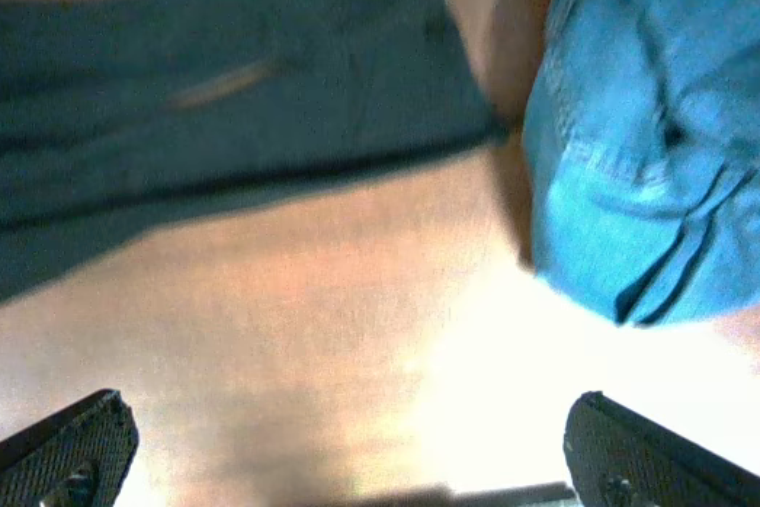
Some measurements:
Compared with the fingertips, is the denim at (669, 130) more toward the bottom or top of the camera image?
top

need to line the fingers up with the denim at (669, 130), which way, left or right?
right

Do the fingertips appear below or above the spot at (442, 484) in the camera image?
above

